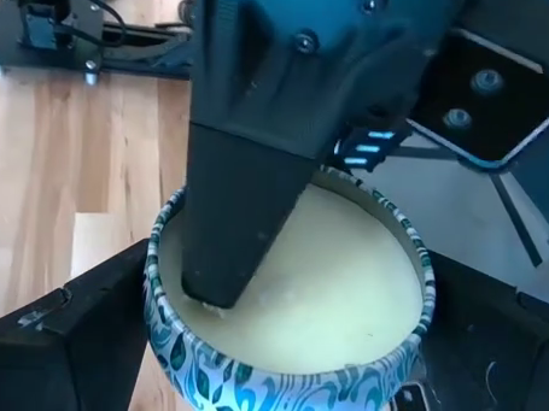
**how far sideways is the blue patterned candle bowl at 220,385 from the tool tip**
left 1.4 centimetres

